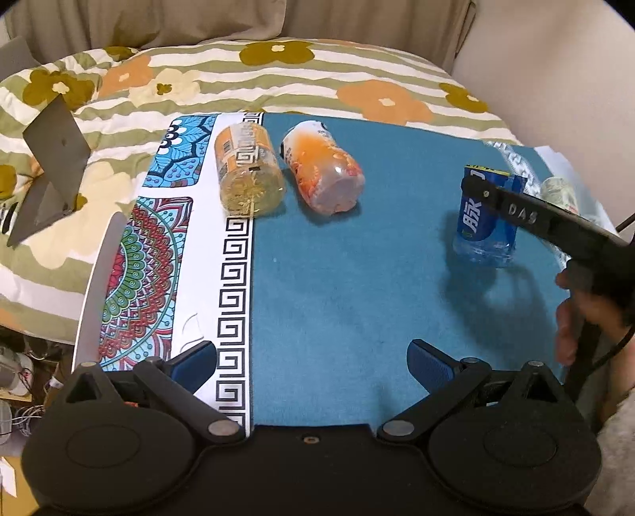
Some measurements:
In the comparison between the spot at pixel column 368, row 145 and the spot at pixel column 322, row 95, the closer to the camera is the spot at pixel column 368, row 145.
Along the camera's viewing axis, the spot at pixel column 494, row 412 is 2.3 inches out.
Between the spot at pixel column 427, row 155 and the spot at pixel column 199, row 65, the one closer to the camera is the spot at pixel column 427, row 155.
